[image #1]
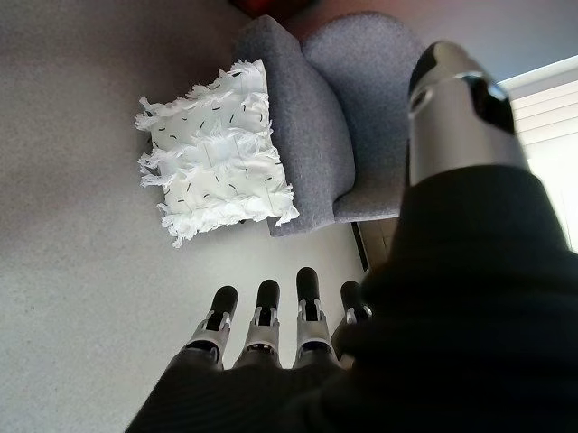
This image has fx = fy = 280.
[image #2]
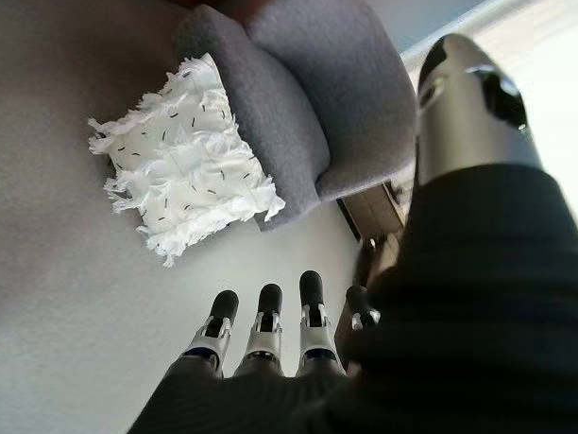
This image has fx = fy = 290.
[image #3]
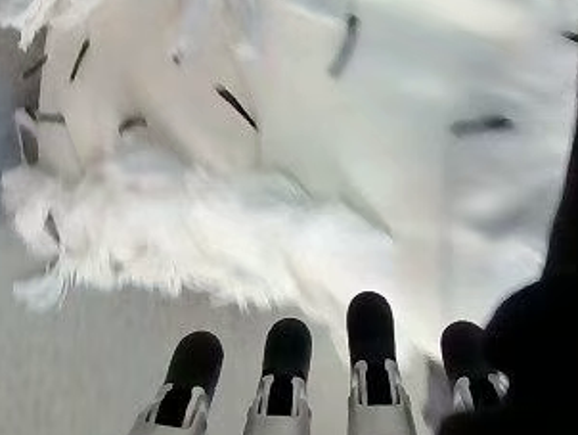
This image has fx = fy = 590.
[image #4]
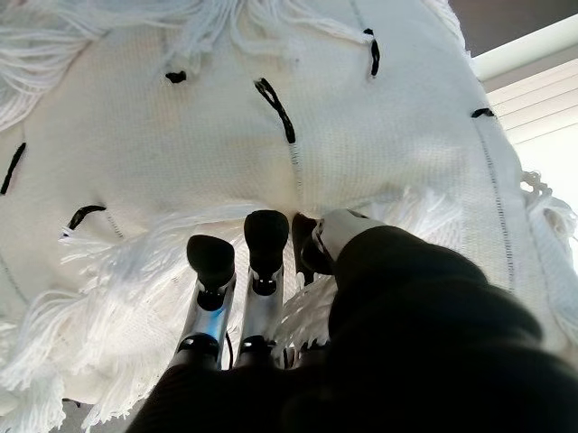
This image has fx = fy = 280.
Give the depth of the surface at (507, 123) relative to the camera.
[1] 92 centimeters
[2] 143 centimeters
2
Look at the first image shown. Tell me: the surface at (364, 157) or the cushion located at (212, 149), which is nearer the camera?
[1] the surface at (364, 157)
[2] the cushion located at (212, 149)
2
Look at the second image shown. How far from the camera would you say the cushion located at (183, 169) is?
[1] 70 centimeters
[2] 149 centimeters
1
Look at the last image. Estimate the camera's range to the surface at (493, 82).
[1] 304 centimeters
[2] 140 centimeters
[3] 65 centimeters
2
